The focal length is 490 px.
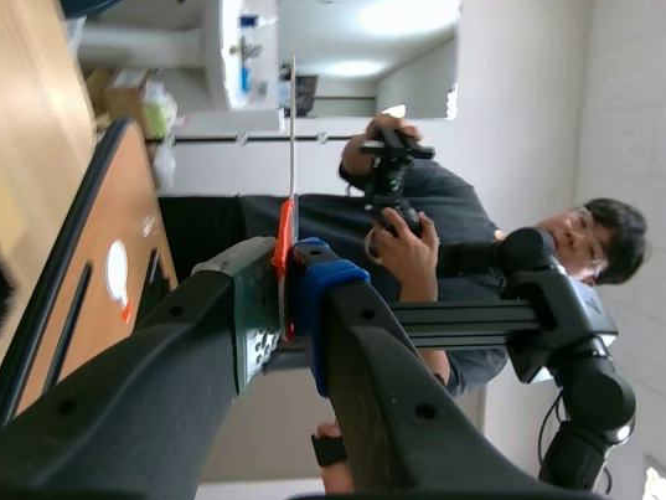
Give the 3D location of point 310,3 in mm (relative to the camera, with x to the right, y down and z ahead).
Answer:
(-114, -1262, 2451)

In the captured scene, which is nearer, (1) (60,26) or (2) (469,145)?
(1) (60,26)

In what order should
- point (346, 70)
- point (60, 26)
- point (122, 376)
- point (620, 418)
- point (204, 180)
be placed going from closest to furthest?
point (122, 376), point (60, 26), point (620, 418), point (204, 180), point (346, 70)

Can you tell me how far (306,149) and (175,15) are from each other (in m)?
0.88

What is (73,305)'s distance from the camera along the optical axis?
470mm

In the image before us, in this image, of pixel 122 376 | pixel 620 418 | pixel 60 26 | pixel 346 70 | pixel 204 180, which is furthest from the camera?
pixel 346 70

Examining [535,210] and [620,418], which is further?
[535,210]

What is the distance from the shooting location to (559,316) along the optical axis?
0.78 meters

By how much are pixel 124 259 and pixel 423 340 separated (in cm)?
47.2

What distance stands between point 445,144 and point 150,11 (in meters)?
1.59

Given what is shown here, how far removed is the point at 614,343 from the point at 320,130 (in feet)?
6.05

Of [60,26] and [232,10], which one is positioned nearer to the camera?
[60,26]

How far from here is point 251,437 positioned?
285.1 cm

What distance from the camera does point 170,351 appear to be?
0.07 metres

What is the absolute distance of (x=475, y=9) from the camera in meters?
2.46

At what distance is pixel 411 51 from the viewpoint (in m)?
2.65

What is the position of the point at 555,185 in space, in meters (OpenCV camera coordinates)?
(1.221, -0.355, 2.655)

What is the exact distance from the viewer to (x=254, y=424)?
111.83 inches

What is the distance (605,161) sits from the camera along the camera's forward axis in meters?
2.39

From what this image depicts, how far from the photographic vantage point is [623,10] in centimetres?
224.6

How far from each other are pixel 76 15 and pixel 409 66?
7.851ft

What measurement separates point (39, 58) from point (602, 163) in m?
2.59

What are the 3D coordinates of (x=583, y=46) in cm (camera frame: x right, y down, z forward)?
(131.7, -107.0, 251.4)
